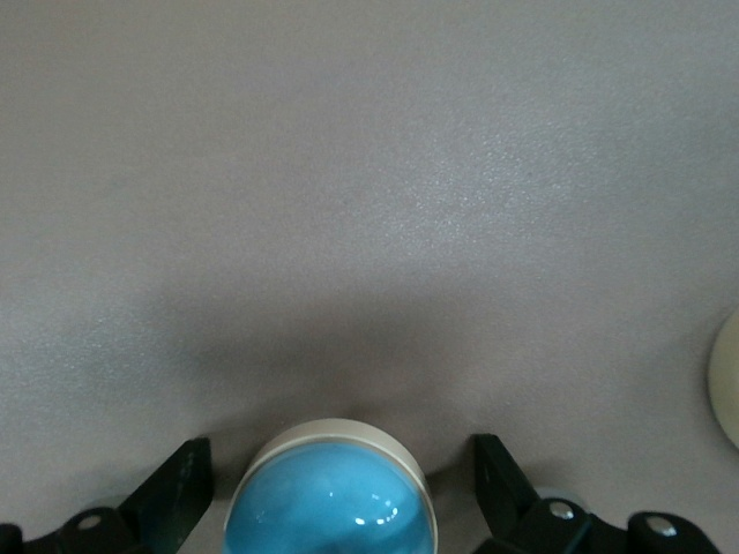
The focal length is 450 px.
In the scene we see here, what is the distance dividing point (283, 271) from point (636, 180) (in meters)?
0.115

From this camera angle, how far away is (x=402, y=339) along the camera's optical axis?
5.59 inches

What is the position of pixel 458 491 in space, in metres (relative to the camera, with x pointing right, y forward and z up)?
(0.028, 0.143, -0.068)

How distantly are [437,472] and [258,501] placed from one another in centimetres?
5.7

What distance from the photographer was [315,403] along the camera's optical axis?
0.469 feet

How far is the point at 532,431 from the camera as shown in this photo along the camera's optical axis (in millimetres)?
142

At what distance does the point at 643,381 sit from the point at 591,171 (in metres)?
0.069

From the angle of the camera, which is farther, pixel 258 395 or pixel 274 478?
pixel 258 395

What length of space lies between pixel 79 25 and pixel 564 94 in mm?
155

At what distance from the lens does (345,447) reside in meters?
0.128

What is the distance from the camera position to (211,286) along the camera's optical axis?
5.60 inches

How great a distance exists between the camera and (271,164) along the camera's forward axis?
141 mm

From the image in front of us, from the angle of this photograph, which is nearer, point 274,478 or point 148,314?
point 274,478

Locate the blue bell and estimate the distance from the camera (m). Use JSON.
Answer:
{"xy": [333, 498], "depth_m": 0.115}

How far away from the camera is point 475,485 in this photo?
0.143 m

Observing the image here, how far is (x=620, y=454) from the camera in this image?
0.142m

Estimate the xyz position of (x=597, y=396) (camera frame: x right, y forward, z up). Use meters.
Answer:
(0.072, 0.141, -0.038)
